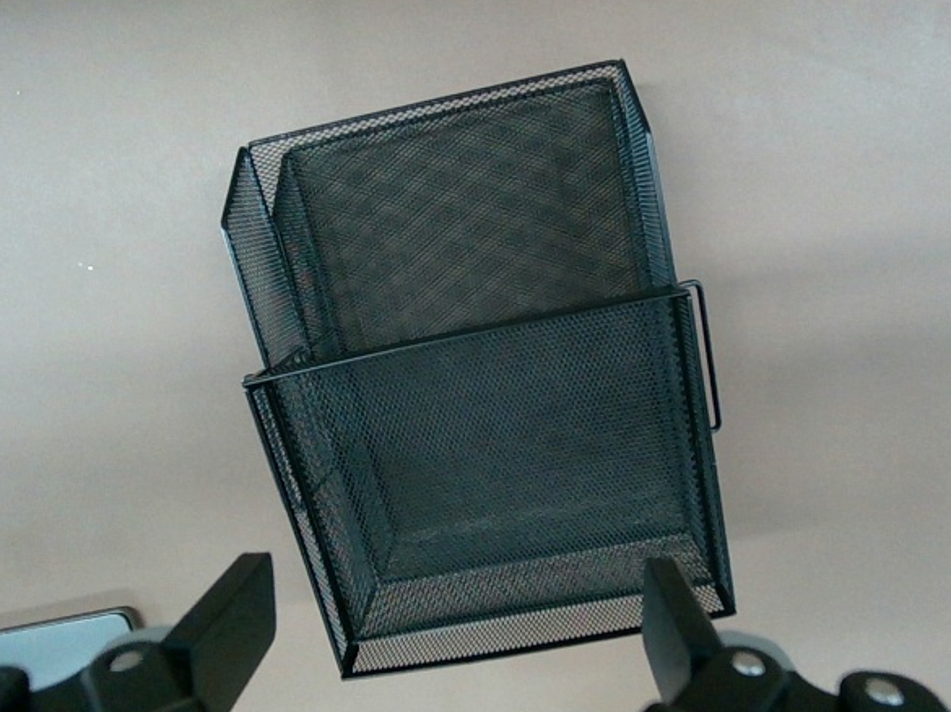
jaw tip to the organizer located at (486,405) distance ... 335 millimeters
